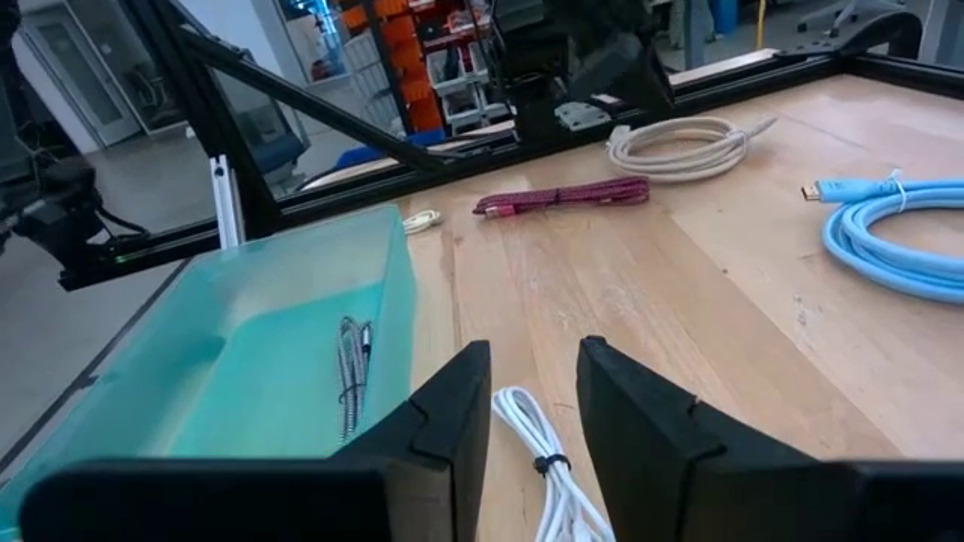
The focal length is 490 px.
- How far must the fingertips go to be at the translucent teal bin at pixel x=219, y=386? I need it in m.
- 0.342 meters
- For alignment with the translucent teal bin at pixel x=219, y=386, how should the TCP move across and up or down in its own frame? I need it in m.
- left: 0.213 meters, then down: 0.154 meters
